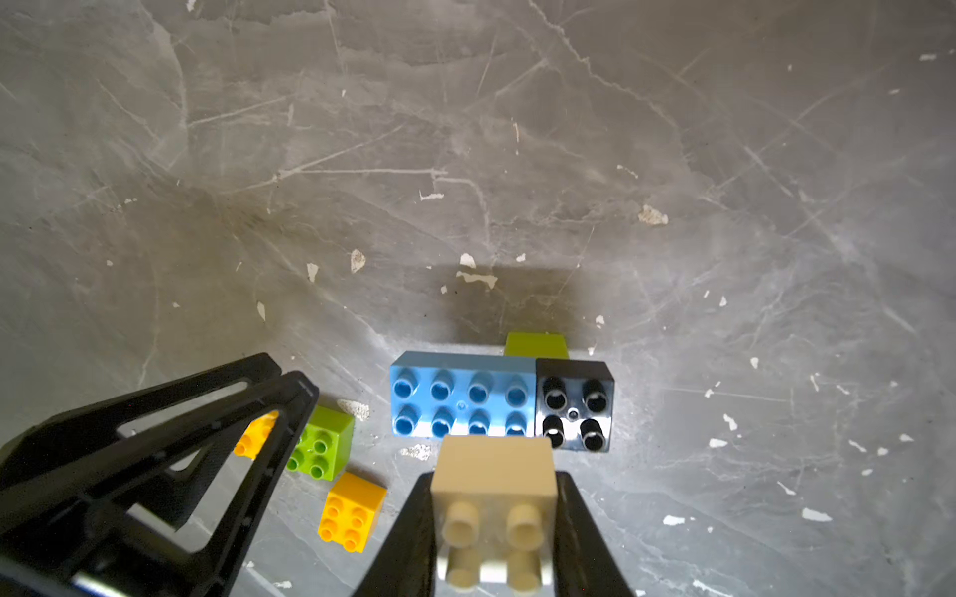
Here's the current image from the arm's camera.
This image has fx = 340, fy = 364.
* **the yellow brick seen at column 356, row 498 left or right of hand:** Left.
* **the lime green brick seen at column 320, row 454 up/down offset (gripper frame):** Down: 8.3 centimetres.
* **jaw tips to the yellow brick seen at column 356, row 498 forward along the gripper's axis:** 7.4 centimetres.
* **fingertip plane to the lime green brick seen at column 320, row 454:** 8.1 centimetres.
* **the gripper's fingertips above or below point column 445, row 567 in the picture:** Above.
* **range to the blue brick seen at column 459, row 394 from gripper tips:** 5.0 centimetres.
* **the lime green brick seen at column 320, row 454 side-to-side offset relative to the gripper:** Left: 10.4 centimetres.
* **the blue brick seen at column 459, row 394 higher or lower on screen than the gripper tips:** Higher.
